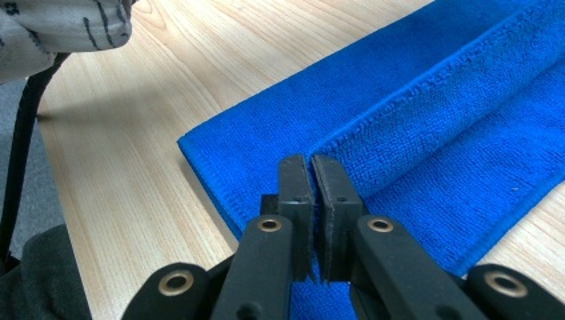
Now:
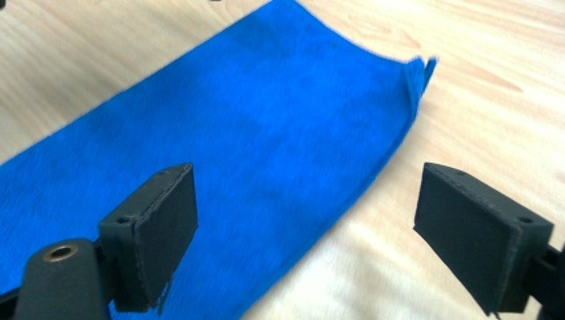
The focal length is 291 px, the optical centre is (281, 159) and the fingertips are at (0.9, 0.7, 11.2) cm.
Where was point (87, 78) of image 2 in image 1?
[336, 31]
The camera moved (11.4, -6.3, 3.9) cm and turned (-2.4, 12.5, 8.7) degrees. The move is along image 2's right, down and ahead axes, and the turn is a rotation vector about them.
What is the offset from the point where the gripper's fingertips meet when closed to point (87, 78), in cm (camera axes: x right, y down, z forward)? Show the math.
Same point in image 1: (336, 31)
Lens distortion: small
Without the rotation = (336, 31) rotated by (2.4, -12.5, -8.7) degrees = (252, 15)
Parallax in x = 252 - 87 = 165 px
Pixels from centre = 252 - 281 = -29 px
Depth = (focal length * move right - pixels from centre * move ahead) / parallax = (291 * 11.4 - (-29) * 3.9) / 165 = (3317.4 - (-113.1)) / 165 = 3430.5 / 165 = 20.8 cm
Right of the camera: about -14.1 cm
Down from the camera: about -5.9 cm
Offset = (right, down, depth) - fingertips = (-14.1, -5.9, 20.8) - (0.9, 0.7, 11.2) = (-15.0, -6.6, 9.6) cm
Between the fingers? no
